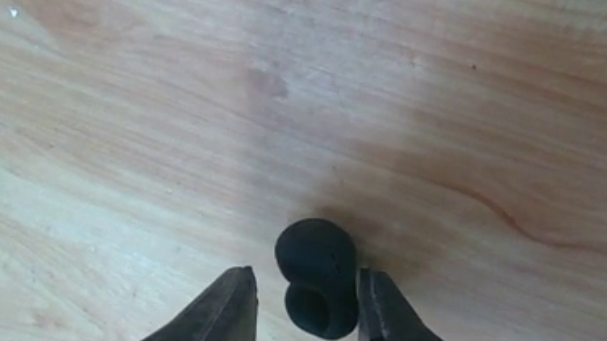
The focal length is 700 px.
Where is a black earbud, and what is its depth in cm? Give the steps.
Position in the image: (315, 246)
Endpoints: (314, 218), (317, 335)
Span in the image = √((317 - 314)² + (335 - 218)²) = 117 px
Real span ≈ 2.6 cm
Depth = focal length × real span / span in the image = 700 × 2.6 / 117 = 15.6 cm
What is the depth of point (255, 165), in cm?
15.0
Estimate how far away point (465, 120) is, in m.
0.126
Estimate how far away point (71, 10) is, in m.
0.149
